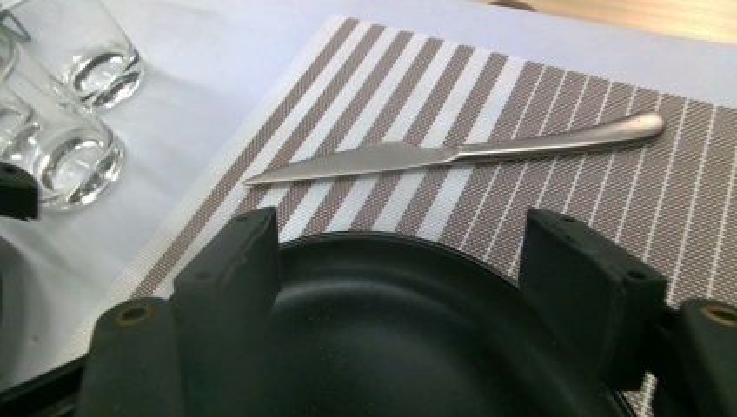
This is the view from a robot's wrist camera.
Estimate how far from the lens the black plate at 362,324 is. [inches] 6.7 in.
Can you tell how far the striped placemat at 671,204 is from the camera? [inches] 7.1 in.
